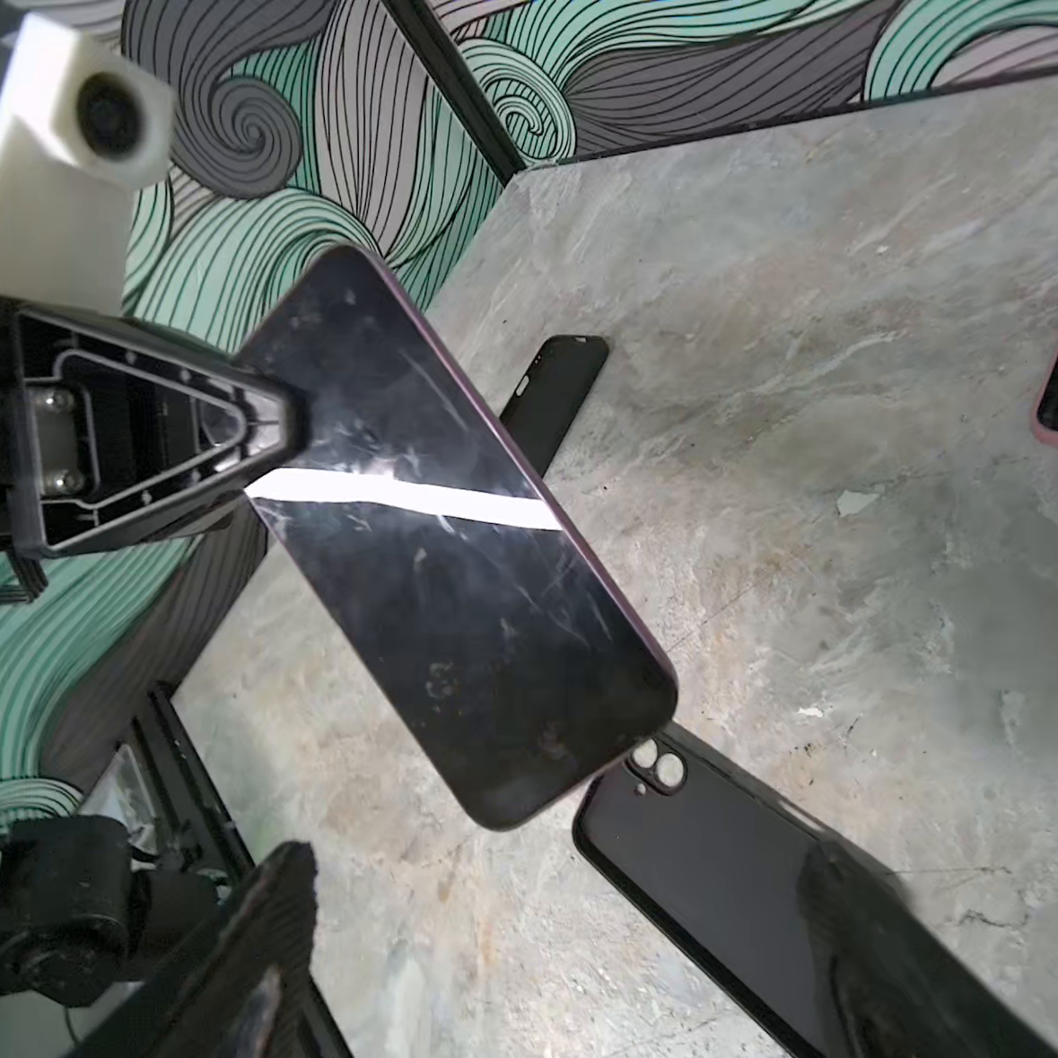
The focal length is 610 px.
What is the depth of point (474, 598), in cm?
16.1
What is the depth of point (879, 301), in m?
0.39
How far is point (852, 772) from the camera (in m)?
0.28
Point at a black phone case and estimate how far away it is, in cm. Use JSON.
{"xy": [703, 850], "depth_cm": 29.8}
